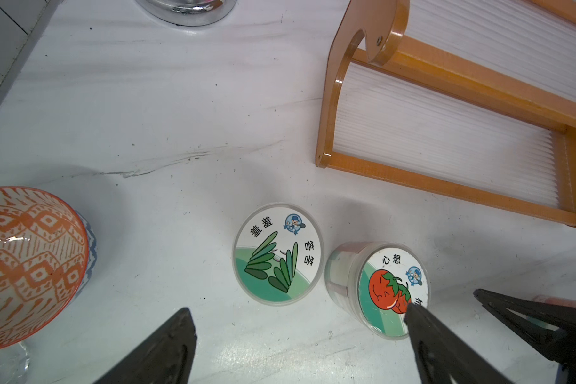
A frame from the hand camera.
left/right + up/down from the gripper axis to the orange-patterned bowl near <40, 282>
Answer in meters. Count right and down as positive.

-0.183, 0.035

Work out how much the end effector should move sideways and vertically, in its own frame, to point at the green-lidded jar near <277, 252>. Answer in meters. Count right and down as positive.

-0.016, 0.038

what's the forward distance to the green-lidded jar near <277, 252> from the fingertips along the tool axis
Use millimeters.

80

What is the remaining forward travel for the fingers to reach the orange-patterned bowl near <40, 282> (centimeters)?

4.9

